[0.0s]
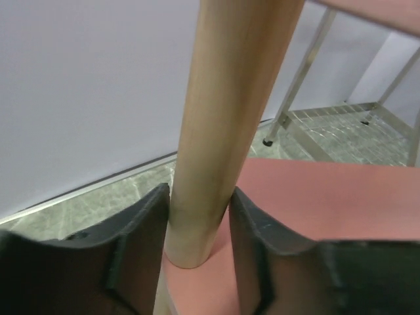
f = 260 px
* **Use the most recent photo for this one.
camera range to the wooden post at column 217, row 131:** 9cm
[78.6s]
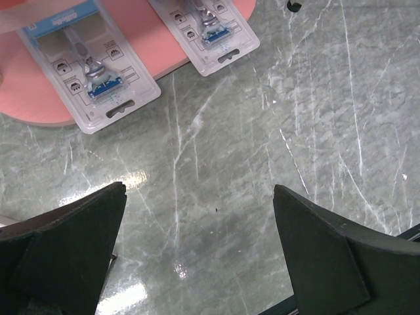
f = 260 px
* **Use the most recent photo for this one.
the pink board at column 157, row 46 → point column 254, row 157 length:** 20cm
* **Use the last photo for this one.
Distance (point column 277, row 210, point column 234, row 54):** 27cm
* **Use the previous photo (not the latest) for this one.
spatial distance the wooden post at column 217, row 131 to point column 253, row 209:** 3cm
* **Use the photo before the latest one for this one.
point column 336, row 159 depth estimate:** 61cm
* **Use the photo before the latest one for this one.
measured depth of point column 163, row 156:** 51cm
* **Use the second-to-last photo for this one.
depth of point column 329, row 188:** 24cm
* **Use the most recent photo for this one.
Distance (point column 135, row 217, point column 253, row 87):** 25cm
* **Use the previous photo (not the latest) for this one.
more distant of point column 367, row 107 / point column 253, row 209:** point column 367, row 107
